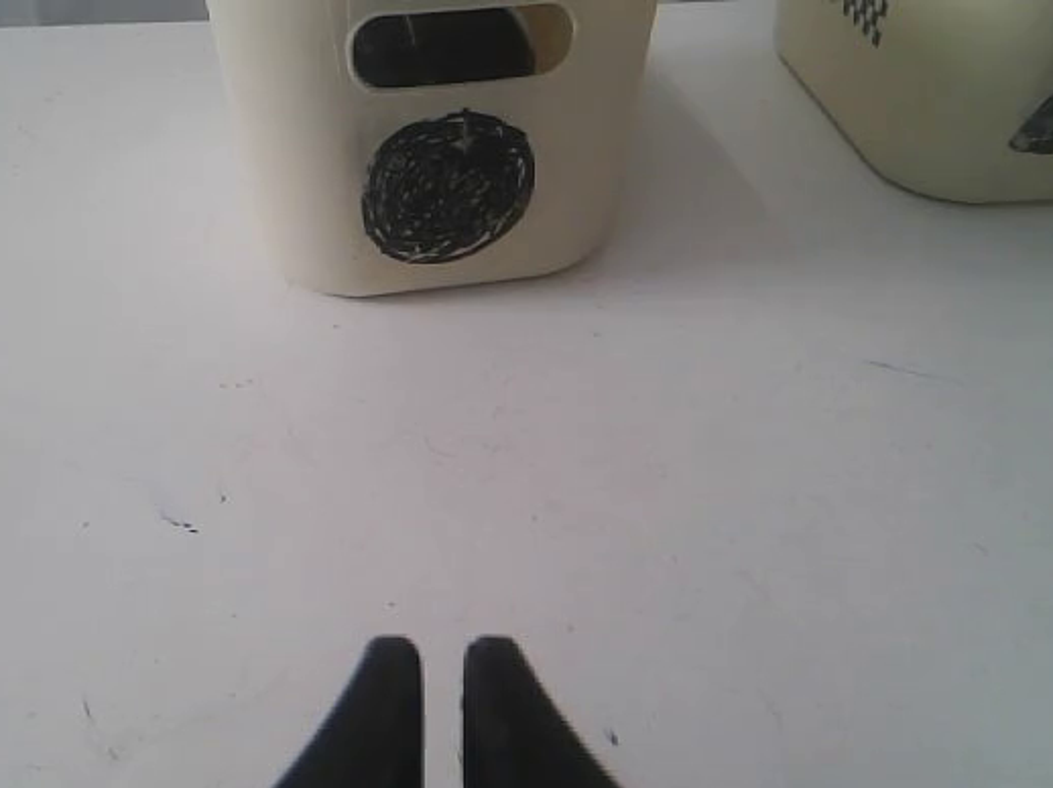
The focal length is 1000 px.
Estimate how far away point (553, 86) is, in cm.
35.5
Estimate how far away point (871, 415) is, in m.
0.362
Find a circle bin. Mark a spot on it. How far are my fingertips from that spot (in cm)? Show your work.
Where the fingertips would meet: at (441, 708), depth ≈ 12.0 cm
Circle bin: at (434, 143), depth ≈ 36.0 cm
Forward = object depth − fingertip depth = 36.0 − 12.0 = 24.0 cm
Right of the fingertips ≈ 0.1 cm
Down from the fingertips ≈ -13.9 cm
Straight-line distance = √(forward² + right² + down²) = √(24.0² + 0.1² + (-13.9)²) = 27.7 cm
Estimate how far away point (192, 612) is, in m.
0.292
